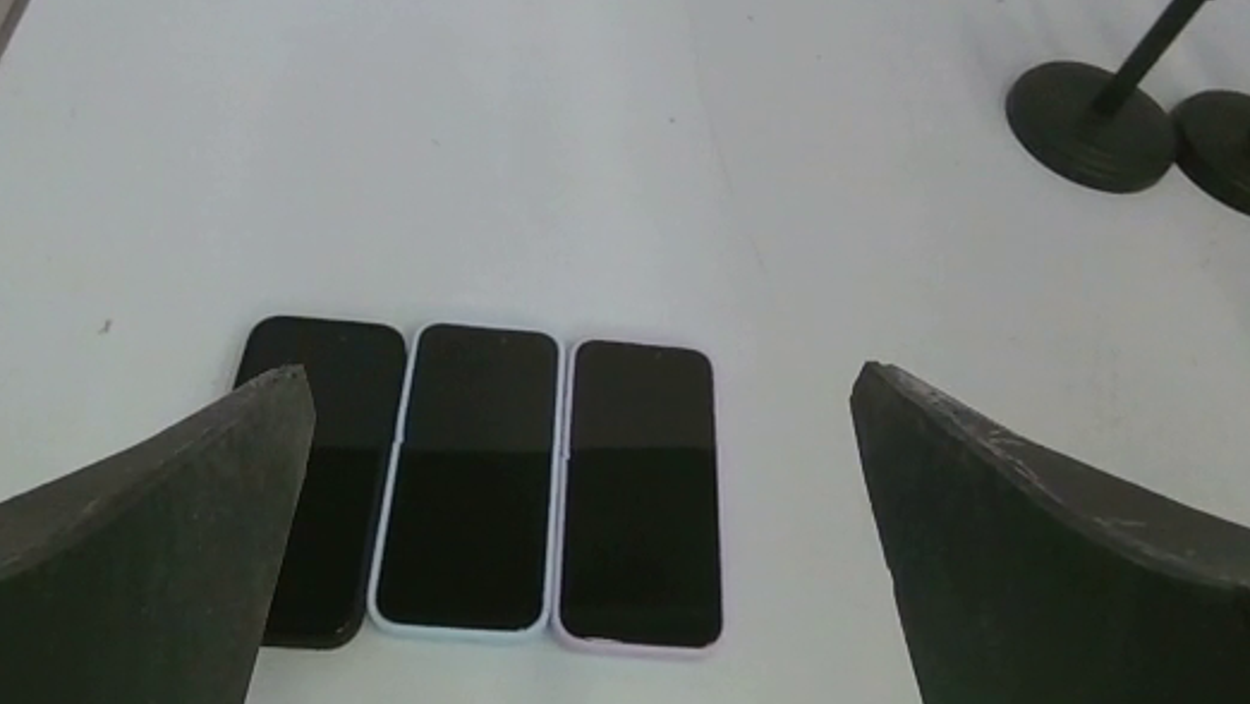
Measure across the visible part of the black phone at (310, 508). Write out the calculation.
True size ≈ 14.9 cm
Endpoints: (300, 645), (325, 322)
Apparent size = √((325 − 300)² + (645 − 322)²) = 324 px
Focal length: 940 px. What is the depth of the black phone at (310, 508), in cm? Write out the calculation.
Depth = focal length × true size ÷ apparent size = 940 × 14.9 ÷ 324 = 43.2 cm
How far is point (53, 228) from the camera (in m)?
0.48
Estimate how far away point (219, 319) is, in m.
0.46
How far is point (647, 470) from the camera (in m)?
0.43
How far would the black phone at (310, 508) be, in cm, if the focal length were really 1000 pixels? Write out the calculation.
Depth = focal length × true size ÷ apparent size = 1000 × 14.9 ÷ 324 = 46.0 cm
